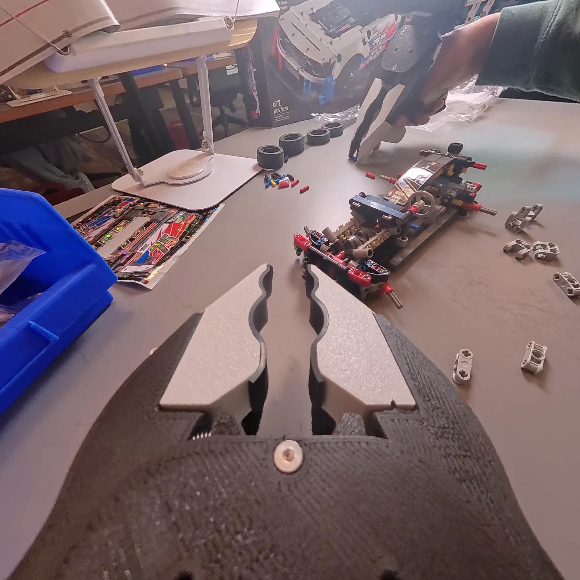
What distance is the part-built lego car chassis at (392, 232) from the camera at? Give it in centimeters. Roughly 21.1 centimeters from the viewpoint.
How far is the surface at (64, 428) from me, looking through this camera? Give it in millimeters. Maybe 164 millimeters.
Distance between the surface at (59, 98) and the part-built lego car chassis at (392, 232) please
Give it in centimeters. Approximately 150.9 centimeters.
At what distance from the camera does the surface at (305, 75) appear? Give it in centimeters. It's about 49.1 centimeters away.
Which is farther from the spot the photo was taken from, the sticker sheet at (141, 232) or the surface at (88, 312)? The sticker sheet at (141, 232) lies farther out.
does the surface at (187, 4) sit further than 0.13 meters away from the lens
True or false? True.
